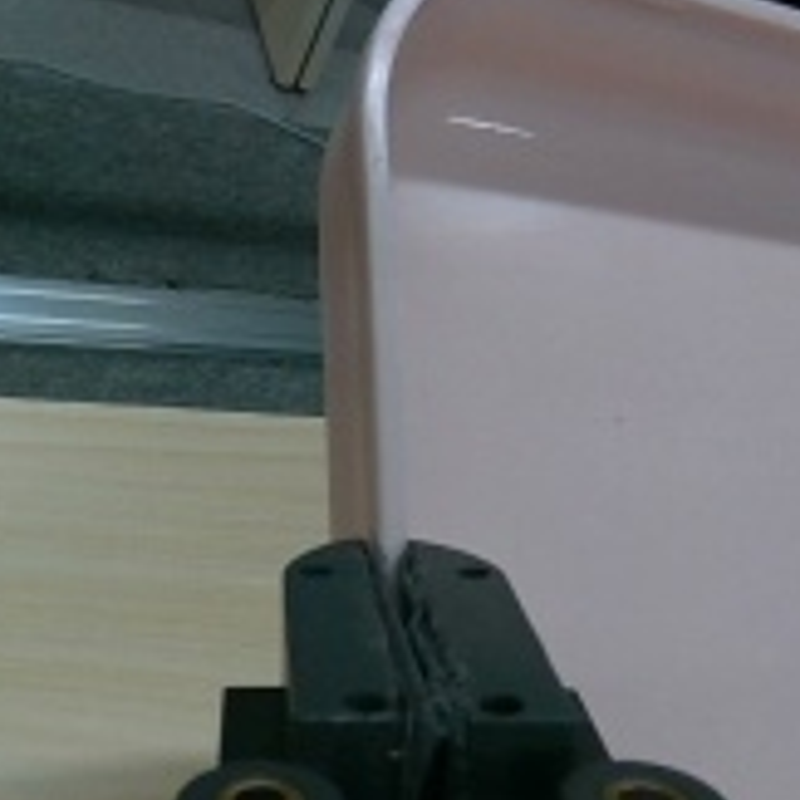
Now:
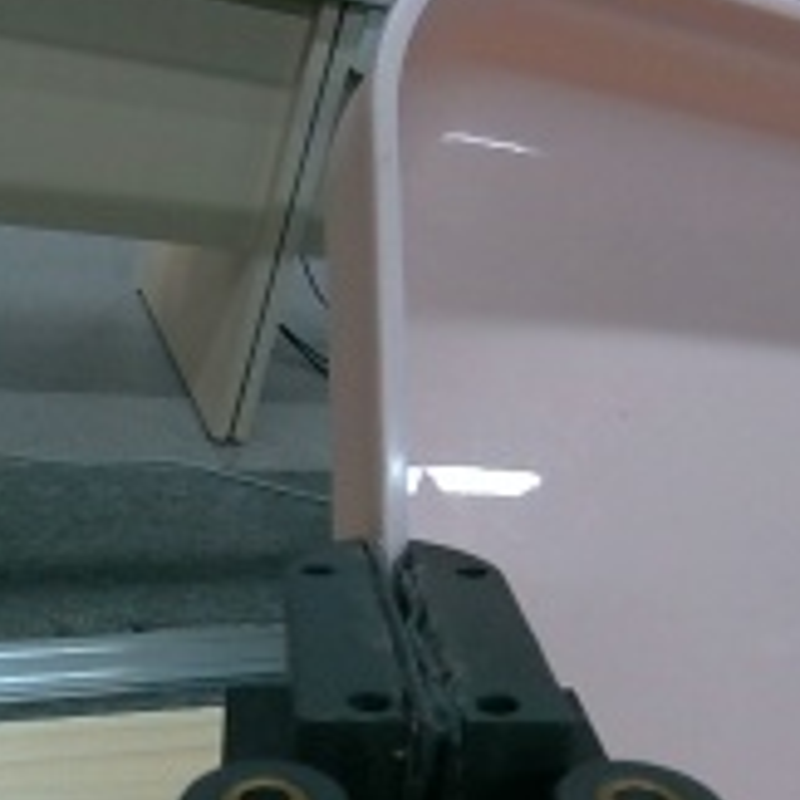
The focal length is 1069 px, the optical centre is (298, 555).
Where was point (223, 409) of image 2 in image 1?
[293, 51]
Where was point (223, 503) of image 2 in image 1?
[277, 160]
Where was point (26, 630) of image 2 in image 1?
[57, 269]
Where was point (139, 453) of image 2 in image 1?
[195, 89]
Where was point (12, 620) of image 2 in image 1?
[43, 257]
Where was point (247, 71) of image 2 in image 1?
out of view
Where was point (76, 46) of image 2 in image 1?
out of view
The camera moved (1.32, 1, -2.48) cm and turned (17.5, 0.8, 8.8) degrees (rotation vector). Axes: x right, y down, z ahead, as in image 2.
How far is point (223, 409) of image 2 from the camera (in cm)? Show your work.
In image 1: (293, 51)
Lens distortion: small
Corrected for the turn = (293, 51) rotated by (-17.5, -0.8, -8.8) degrees = (232, 415)
Disparity in x = 232 − 223 = 9 px, too small to triangulate
Depth ≈ 170.9 cm
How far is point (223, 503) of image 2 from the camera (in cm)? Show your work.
In image 1: (277, 160)
Lens distortion: small
Corrected for the turn = (277, 160) rotated by (-17.5, -0.8, -8.8) degrees = (231, 510)
Disparity in x = 231 − 223 = 8 px, too small to triangulate
Depth ≈ 159.6 cm
